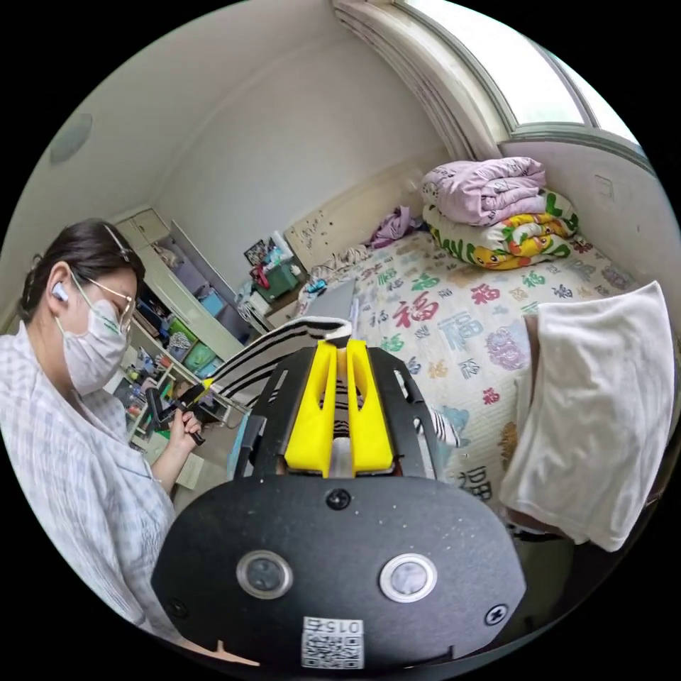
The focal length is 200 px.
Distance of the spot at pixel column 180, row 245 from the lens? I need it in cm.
The spot at pixel column 180, row 245 is at a depth of 218.3cm.
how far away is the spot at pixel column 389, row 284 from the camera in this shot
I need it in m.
In camera coordinates, the spot at pixel column 389, row 284 has a depth of 1.227m.
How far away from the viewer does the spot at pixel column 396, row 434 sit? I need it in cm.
Measured from the camera, the spot at pixel column 396, row 434 is 6.7cm away.
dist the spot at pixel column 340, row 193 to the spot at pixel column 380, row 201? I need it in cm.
The 3D distance between the spot at pixel column 340, row 193 and the spot at pixel column 380, row 201 comes to 46.4cm.
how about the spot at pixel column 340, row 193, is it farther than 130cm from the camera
Yes.
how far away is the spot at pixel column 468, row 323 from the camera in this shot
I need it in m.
The depth of the spot at pixel column 468, row 323 is 0.683m.
